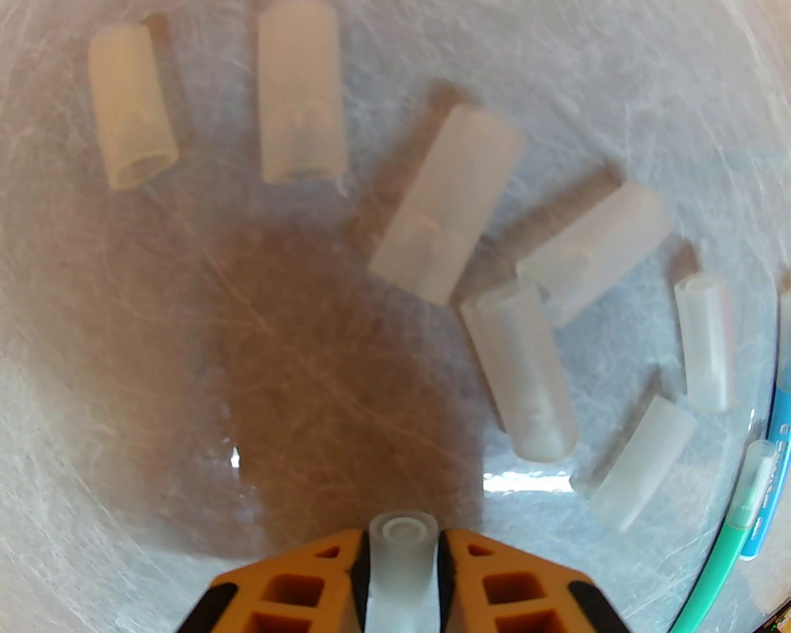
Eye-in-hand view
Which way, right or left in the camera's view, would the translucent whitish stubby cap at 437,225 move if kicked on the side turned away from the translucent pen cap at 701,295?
right
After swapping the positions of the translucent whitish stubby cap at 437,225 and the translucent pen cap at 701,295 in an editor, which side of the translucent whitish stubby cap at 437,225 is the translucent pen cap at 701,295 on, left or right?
left
